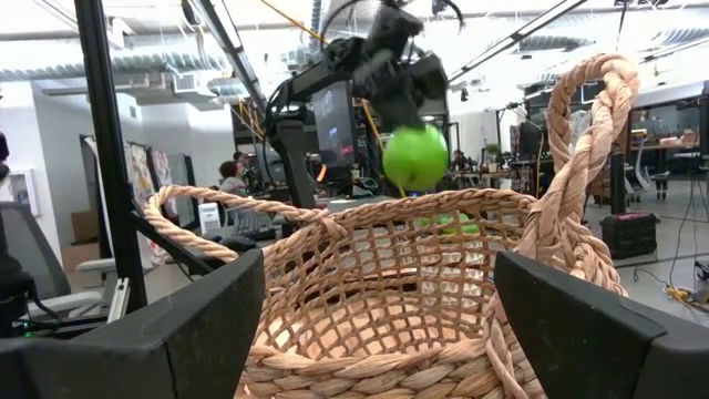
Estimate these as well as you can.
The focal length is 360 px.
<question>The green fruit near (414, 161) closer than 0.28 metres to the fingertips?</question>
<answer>No.</answer>
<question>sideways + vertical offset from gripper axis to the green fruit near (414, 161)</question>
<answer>0.069 metres right; 0.059 metres down.</answer>
